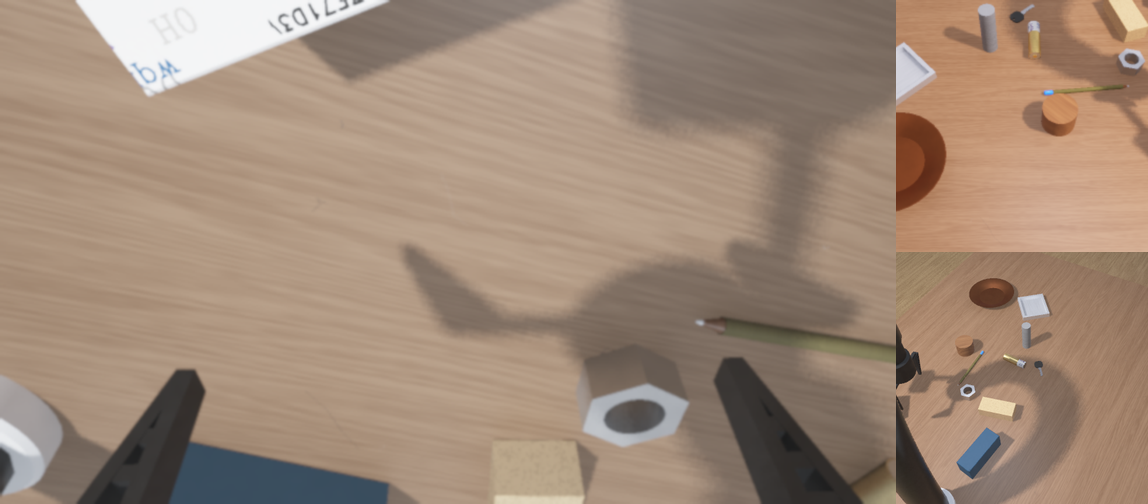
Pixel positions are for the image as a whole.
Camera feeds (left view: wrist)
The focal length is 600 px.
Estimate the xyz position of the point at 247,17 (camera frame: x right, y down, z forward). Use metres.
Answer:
(-0.033, -0.039, 0.099)

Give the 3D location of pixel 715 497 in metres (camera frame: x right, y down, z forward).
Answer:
(0.146, 0.135, 0.328)

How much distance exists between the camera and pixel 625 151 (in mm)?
186

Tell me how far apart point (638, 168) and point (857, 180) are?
2.80 inches

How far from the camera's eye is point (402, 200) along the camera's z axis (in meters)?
0.200

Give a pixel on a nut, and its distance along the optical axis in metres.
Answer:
[628, 383], 0.234 metres

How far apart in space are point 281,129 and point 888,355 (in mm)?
246

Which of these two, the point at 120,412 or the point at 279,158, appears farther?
the point at 120,412

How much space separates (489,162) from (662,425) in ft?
0.453

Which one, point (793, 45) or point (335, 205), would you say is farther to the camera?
point (335, 205)

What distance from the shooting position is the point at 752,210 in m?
0.200

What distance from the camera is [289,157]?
189 mm

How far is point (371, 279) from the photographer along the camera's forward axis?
224 mm

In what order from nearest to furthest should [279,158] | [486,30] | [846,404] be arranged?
[486,30] → [279,158] → [846,404]

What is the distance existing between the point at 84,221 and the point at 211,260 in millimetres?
44

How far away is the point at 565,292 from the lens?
22.6cm

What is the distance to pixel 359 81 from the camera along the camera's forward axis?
17.2cm

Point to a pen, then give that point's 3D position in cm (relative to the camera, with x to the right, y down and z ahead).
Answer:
(801,339), at (13.8, 3.4, 23.3)

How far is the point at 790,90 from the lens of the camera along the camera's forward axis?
172mm
